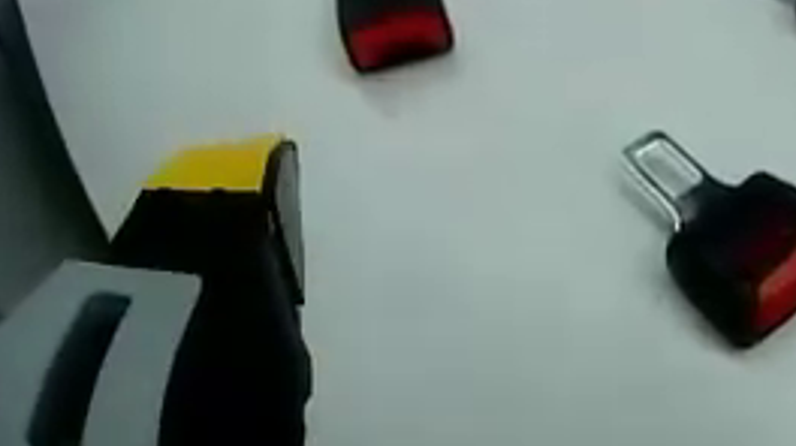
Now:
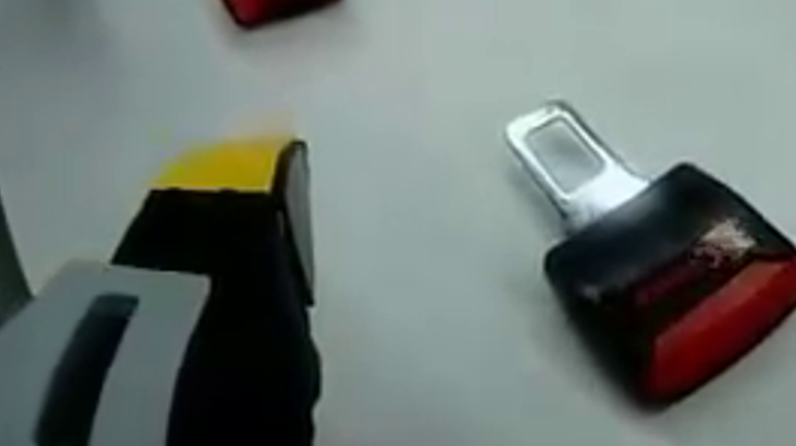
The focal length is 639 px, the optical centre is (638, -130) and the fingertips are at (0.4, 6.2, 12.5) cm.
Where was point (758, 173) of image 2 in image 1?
out of view
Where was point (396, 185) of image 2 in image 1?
[529, 198]
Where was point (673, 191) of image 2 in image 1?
[752, 192]
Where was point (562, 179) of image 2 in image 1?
[667, 189]
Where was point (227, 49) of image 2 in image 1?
[350, 91]
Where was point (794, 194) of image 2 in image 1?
out of view
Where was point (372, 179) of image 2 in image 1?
[505, 195]
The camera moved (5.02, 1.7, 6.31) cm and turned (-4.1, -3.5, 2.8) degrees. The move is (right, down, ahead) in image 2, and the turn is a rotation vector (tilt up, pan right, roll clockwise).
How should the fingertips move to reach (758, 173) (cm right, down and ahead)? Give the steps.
Same point in image 1: out of view, so can't triangulate
Depth by eye ≈ 16.5 cm
Right of the camera ≈ 3.4 cm
Down from the camera ≈ 8.6 cm
From the fingertips = (right, down, depth) − fingertips = (3.4, 8.6, 16.5) − (0.4, 6.2, 12.5) = (3.0, 2.4, 4.0) cm
Between the fingers? no
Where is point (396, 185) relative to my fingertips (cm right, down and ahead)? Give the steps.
Same point in image 1: (529, 198)
Lens distortion: too large to triangulate
Depth by eye ≈ 16.5 cm
Right of the camera ≈ -7.3 cm
Down from the camera ≈ 9.5 cm
From the fingertips = (right, down, depth) − fingertips = (-7.3, 9.5, 16.5) − (0.4, 6.2, 12.5) = (-7.7, 3.3, 4.0) cm
Between the fingers? no
